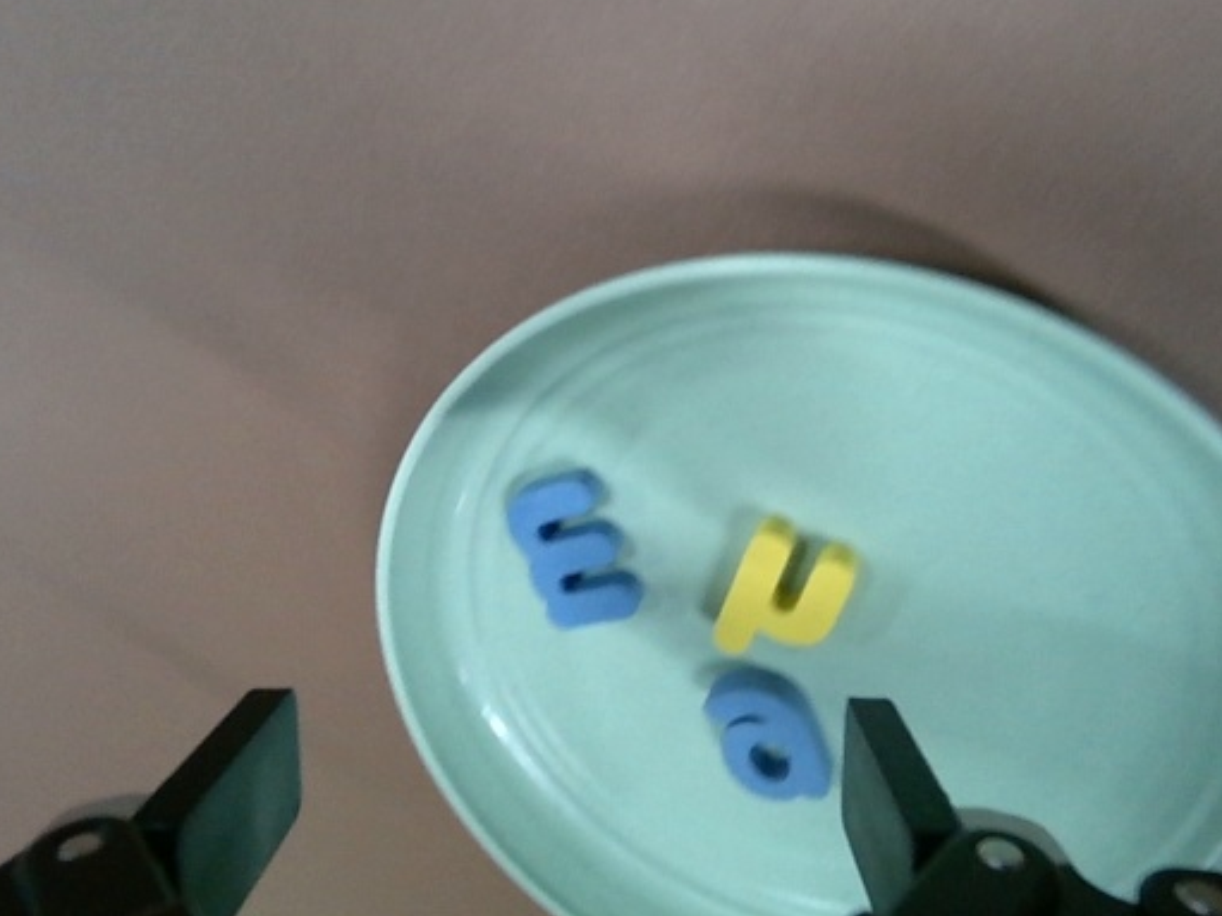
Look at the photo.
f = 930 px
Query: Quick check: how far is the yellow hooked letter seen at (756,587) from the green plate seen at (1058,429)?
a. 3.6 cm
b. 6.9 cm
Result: b
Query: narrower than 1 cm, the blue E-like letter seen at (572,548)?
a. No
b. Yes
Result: a
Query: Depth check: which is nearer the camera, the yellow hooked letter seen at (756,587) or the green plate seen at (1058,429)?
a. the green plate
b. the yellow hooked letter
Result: a
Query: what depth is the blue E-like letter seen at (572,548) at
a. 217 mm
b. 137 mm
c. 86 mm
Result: a
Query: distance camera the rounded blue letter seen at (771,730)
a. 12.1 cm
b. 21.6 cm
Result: b
